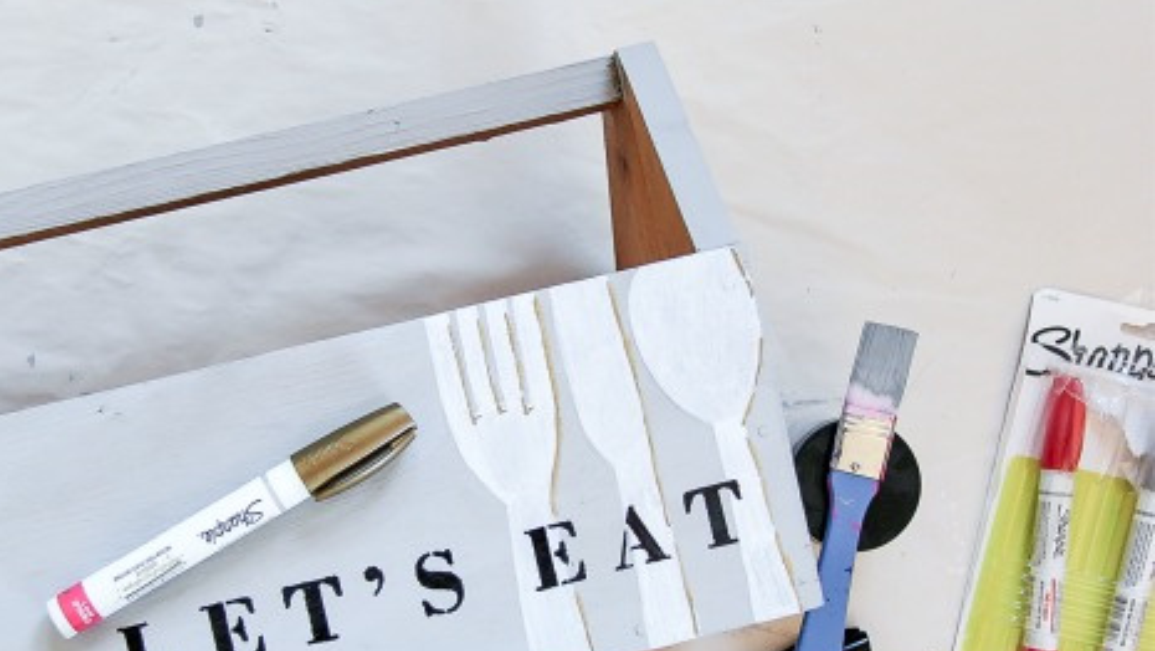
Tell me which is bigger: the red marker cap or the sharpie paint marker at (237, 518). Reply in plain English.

The sharpie paint marker, in real size.

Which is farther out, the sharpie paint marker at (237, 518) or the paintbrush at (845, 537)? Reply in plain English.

The farther one is the paintbrush.

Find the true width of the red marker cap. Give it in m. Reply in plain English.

Just about 0.016 m.

